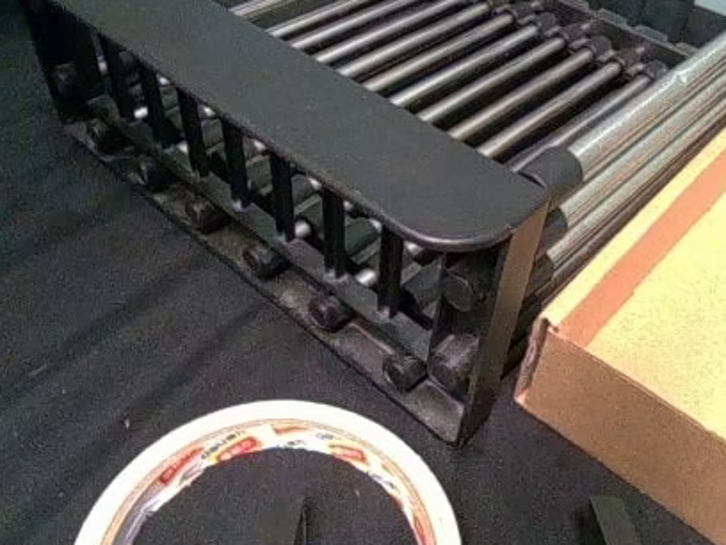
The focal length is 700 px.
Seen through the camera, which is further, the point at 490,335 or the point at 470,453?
the point at 470,453

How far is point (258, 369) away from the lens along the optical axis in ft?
0.713

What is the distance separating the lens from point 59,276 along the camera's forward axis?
0.801ft

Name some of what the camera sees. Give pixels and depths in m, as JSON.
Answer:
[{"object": "white tape", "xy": [118, 513], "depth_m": 0.175}]

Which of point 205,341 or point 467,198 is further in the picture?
point 205,341

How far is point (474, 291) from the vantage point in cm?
15.3

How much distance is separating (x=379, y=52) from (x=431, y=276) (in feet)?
0.482

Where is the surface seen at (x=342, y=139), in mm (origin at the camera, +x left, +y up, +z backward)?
(4, 28, -152)

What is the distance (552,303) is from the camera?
18.5cm

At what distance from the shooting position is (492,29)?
13.89 inches

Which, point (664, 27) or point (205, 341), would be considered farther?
point (664, 27)

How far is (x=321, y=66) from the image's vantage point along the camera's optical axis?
17.3 cm

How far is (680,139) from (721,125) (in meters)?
0.039

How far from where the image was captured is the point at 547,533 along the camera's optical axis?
178 mm

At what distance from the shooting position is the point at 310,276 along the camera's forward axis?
227mm

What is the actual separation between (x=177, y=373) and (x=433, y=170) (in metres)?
0.112

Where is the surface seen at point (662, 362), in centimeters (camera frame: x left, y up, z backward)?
(-9.7, -2.9, -21.8)

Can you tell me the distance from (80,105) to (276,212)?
4.79 inches
